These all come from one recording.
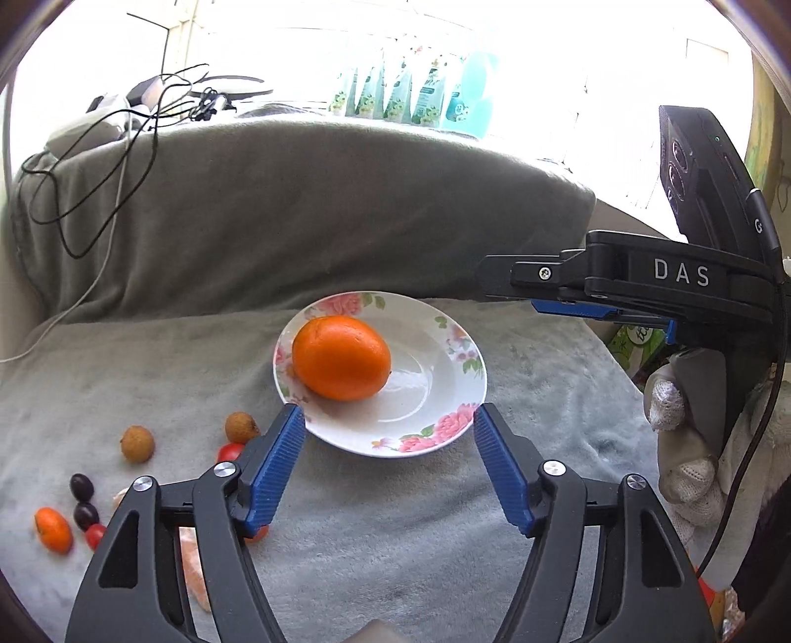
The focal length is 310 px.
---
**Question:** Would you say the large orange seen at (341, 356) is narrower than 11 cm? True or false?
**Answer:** true

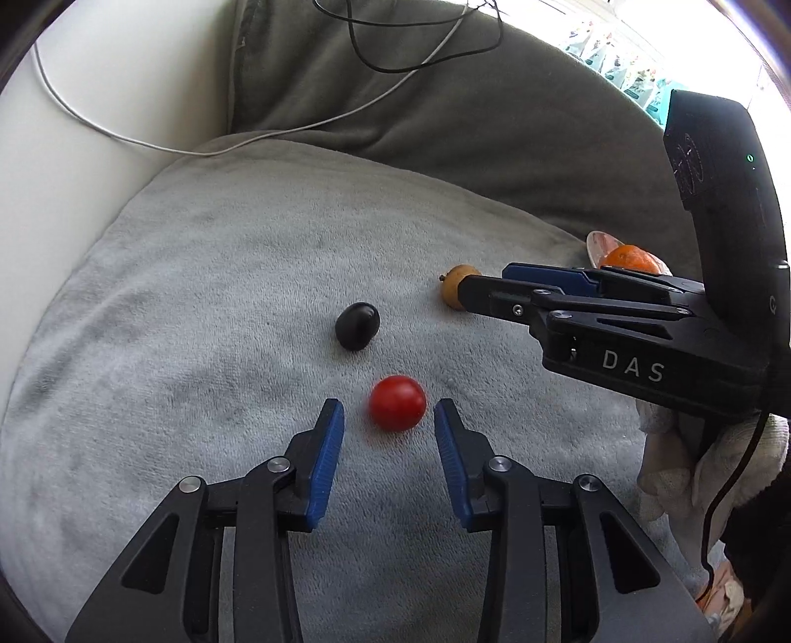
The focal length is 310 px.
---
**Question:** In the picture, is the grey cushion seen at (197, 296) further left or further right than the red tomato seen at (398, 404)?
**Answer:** left

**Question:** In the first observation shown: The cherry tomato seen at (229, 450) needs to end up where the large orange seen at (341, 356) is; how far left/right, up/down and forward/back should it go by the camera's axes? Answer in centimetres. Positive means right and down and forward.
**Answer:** [7.2, -6.1, 3.7]

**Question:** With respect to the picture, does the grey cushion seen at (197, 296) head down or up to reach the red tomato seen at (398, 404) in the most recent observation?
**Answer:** down

